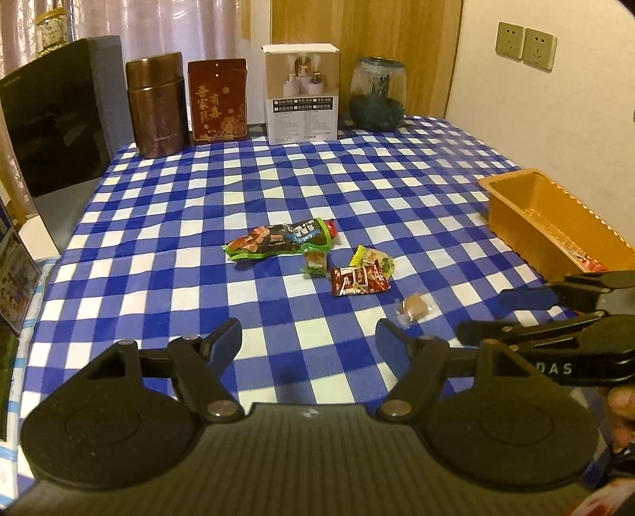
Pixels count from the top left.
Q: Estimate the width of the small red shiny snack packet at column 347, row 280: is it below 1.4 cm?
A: no
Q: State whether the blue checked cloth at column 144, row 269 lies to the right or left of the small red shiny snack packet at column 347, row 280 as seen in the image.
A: left
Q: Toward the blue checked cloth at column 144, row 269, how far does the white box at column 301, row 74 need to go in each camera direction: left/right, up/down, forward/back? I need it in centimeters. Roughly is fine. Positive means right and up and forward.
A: (-16, -32, -17)
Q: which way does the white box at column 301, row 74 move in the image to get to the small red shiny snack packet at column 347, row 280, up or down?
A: down
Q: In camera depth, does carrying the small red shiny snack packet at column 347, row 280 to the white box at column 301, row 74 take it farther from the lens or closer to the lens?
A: farther
